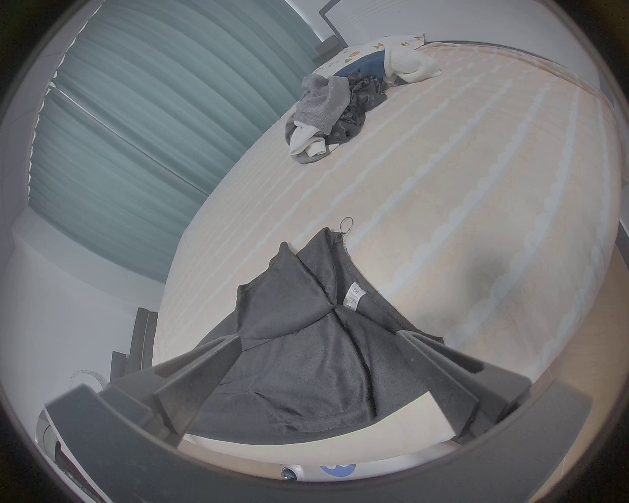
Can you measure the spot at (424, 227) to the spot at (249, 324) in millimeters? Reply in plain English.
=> Between the spot at (424, 227) and the spot at (249, 324), the distance is 281 mm.
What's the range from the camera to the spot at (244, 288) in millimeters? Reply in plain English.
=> The z-distance from the camera to the spot at (244, 288) is 303 mm.
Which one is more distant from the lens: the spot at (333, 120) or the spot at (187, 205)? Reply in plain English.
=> Of the spot at (333, 120) and the spot at (187, 205), the one sitting further away is the spot at (187, 205).
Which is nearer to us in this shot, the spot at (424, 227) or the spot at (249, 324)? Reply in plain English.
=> Comparing how far the spot at (424, 227) and the spot at (249, 324) are from the camera, the nearer is the spot at (424, 227).
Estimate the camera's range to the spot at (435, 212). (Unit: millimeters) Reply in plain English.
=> In camera coordinates, the spot at (435, 212) has a depth of 160 mm.
